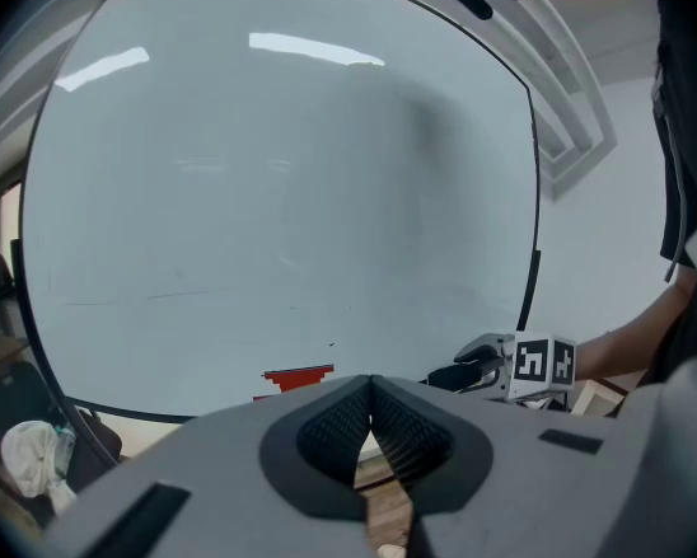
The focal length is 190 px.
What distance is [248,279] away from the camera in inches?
9.05

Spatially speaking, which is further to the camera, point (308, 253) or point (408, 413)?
point (308, 253)

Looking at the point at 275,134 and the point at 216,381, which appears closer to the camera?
the point at 275,134

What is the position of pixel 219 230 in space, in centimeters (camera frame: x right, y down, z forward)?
(-15.6, -5.8, 20.8)

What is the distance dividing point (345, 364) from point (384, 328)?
88 millimetres

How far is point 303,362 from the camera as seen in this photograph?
27.5 cm

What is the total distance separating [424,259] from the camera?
305mm

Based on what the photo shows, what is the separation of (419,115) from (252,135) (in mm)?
258

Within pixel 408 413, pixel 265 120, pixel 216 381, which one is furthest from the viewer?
pixel 216 381

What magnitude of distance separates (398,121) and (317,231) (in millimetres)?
217

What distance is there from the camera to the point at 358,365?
1.006 ft

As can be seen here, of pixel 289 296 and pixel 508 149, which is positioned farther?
pixel 508 149

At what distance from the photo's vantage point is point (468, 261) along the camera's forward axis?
1.118 feet

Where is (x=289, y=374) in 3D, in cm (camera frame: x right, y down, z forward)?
(-9.2, 14.6, 27.2)

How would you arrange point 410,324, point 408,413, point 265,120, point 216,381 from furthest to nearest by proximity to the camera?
1. point 410,324
2. point 216,381
3. point 265,120
4. point 408,413

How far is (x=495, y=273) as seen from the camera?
1.248ft

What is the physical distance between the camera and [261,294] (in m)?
0.239

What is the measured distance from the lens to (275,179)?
0.709 ft

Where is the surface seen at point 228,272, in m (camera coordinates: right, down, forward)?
(-0.150, -0.008, 0.221)

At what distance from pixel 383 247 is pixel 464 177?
22.2cm

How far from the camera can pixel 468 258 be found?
340 mm

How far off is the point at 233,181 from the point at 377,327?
0.288 metres

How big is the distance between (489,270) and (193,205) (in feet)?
1.761
